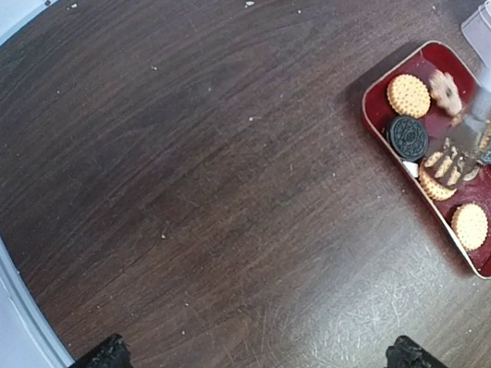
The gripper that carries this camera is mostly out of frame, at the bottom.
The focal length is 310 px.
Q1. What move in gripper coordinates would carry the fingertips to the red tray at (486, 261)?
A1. right: 25.4 centimetres, down: 9.2 centimetres and forward: 16.1 centimetres

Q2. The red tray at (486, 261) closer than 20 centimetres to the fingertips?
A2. nope

